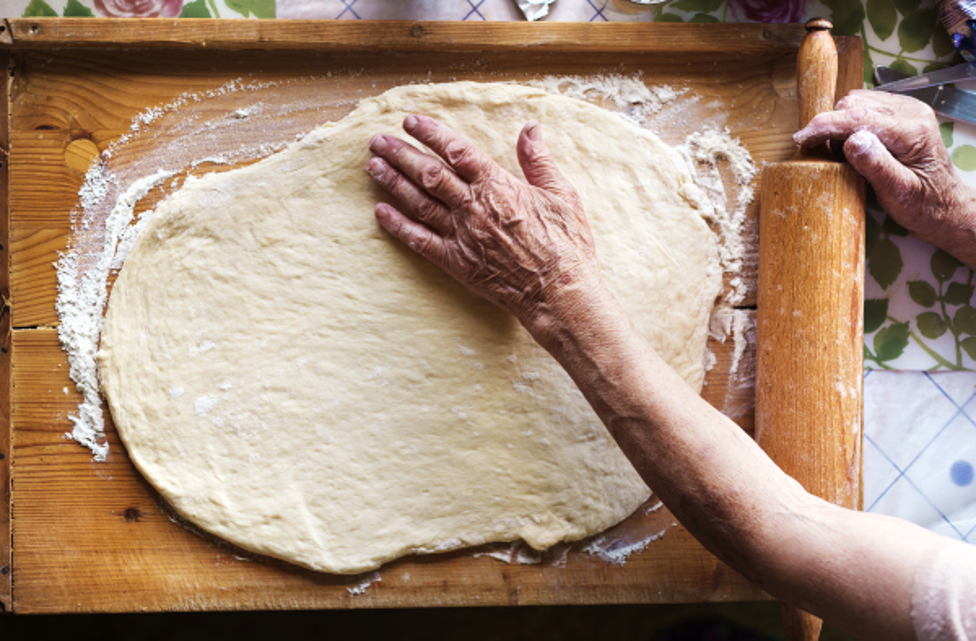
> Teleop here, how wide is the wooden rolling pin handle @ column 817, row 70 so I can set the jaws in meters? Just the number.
0.025
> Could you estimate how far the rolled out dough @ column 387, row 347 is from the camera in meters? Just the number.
0.461
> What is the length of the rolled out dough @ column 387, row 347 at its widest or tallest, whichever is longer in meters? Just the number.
0.398
